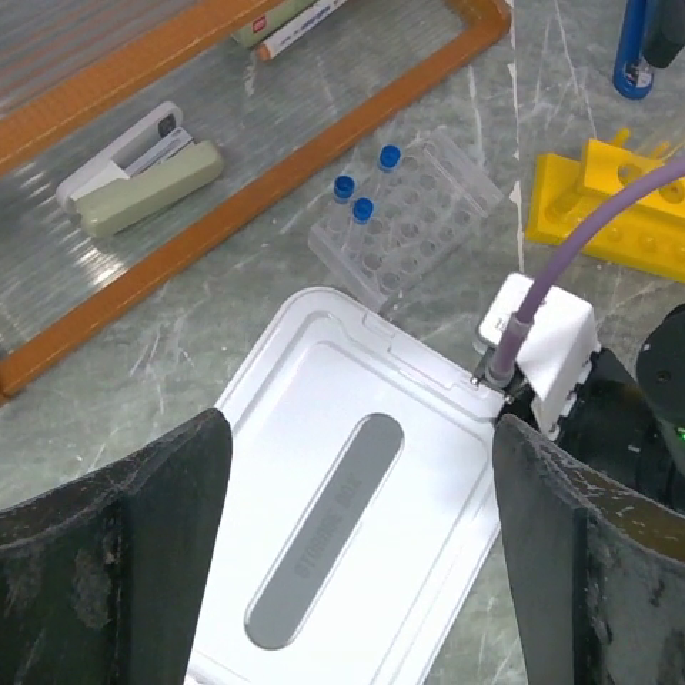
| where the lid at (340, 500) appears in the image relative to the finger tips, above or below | below |
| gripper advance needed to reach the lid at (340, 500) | 4.3 inches |
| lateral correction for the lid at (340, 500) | left |
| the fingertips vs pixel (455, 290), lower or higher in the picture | lower |
